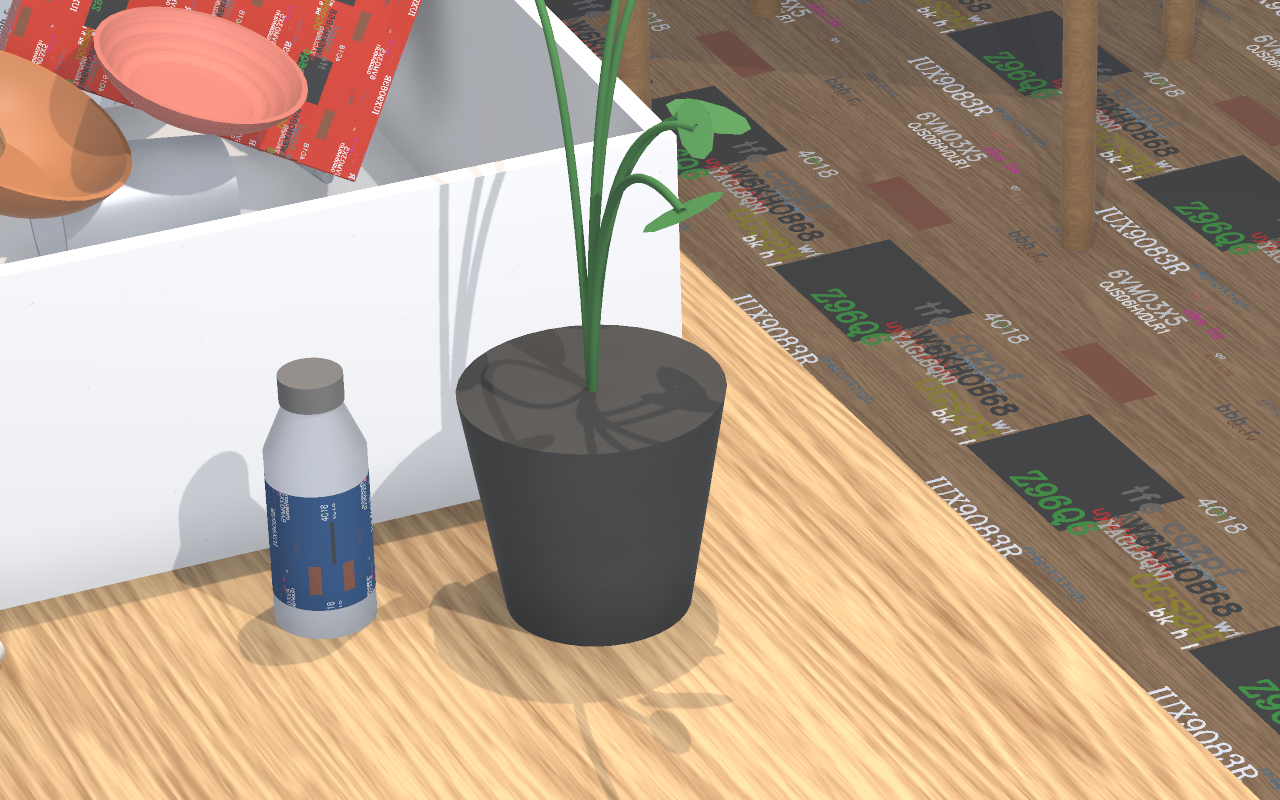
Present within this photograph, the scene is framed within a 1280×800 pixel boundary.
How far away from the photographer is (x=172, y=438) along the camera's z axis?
2.351 metres

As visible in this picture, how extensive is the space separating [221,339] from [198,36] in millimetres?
322

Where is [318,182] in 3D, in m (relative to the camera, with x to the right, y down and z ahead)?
(-0.173, -0.117, 2.733)

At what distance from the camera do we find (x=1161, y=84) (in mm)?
4445

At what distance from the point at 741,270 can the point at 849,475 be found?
5.642 feet

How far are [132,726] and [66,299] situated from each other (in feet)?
0.645

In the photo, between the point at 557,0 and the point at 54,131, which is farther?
the point at 557,0

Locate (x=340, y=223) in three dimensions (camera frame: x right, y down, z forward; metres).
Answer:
(-0.138, -0.081, 2.335)

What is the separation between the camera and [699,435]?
2.267m

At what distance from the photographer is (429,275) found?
2.367 m

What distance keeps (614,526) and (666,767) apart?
11.7 centimetres

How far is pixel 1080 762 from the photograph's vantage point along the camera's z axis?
2215 millimetres

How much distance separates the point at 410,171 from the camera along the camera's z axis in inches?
107.93

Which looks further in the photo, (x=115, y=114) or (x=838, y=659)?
(x=115, y=114)

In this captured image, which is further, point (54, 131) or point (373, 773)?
point (54, 131)

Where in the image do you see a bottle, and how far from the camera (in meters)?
(318,506), 2.290 meters

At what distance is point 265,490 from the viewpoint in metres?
2.308

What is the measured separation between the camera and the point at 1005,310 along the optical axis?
408.1 centimetres
